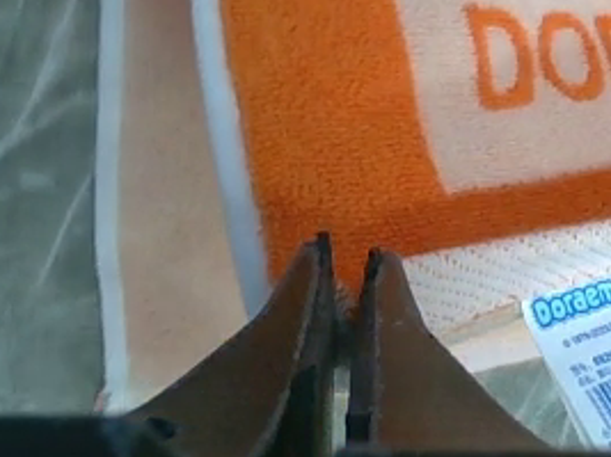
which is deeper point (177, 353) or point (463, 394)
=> Point (177, 353) is the farther one.
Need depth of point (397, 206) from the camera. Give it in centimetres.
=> Maybe 21.4 centimetres.
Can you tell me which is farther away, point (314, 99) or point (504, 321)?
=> The more distant is point (504, 321).
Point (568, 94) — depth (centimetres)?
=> Estimated at 24.4 centimetres.
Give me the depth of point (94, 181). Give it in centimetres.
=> I'd estimate 24.2 centimetres.
